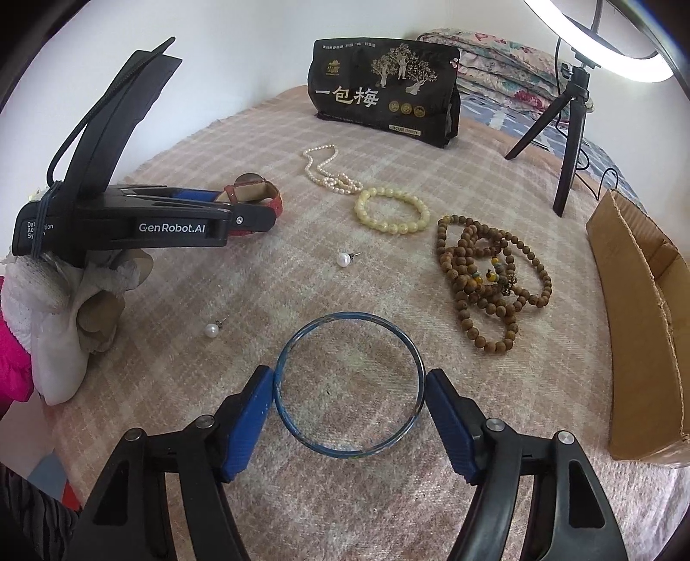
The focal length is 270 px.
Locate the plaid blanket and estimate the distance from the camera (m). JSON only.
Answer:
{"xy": [259, 281], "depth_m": 0.164}

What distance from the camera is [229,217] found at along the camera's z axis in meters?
0.120

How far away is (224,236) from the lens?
0.404 feet

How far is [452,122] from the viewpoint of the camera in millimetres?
283

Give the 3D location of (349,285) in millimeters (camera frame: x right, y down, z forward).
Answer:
(1, -8, 160)

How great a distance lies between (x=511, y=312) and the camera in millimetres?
138

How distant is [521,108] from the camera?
2.141ft

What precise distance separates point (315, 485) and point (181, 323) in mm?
127

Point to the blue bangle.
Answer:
[349, 384]

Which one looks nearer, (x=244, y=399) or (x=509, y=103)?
(x=244, y=399)

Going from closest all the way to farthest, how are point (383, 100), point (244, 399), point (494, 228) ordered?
point (244, 399) < point (494, 228) < point (383, 100)

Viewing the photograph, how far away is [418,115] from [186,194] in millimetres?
291

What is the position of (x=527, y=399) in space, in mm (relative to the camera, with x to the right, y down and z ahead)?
(99, 55, 113)

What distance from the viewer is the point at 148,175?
0.286 meters

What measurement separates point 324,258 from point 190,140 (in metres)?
0.404

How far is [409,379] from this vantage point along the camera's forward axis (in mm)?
127

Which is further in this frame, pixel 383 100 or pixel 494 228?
pixel 383 100

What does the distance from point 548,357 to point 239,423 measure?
0.547ft

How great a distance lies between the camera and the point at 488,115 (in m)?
0.509
